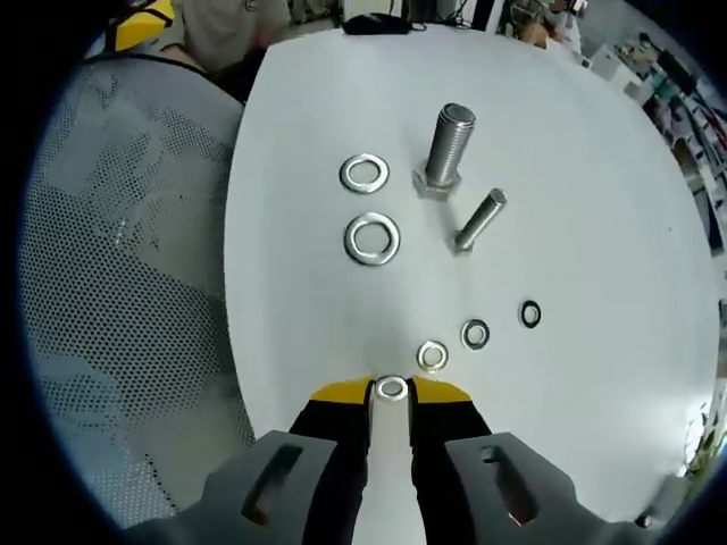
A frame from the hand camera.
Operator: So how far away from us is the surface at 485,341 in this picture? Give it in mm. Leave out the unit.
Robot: 135
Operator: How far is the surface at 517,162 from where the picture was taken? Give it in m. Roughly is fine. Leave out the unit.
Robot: 0.17
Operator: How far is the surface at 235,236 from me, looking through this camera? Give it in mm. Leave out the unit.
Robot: 154
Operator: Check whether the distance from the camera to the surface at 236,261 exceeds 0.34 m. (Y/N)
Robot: N
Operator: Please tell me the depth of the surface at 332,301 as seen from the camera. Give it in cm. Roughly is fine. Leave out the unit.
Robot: 14
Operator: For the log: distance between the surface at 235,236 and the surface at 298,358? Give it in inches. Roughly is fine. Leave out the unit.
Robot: 4
